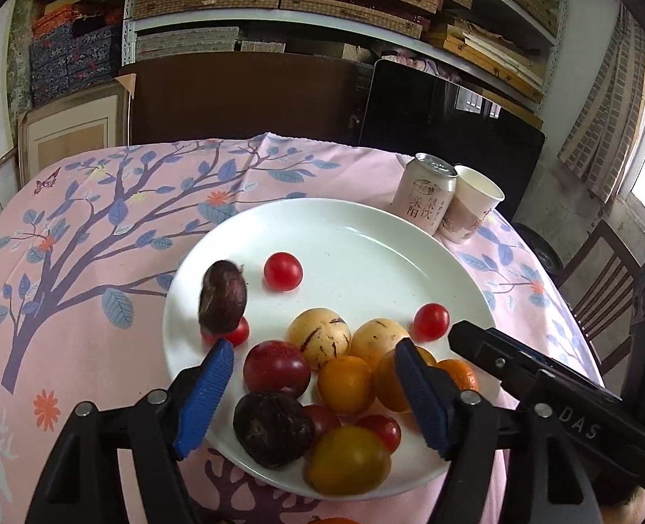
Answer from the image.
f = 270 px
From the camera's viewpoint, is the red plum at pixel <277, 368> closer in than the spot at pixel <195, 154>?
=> yes
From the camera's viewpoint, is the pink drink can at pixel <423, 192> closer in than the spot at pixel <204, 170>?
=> yes
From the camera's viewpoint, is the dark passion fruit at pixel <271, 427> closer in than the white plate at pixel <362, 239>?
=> yes
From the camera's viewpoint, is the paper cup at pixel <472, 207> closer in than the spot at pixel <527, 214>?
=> yes
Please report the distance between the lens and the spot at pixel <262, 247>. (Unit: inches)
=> ~9.3 in
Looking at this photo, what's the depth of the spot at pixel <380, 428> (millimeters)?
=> ~125 mm
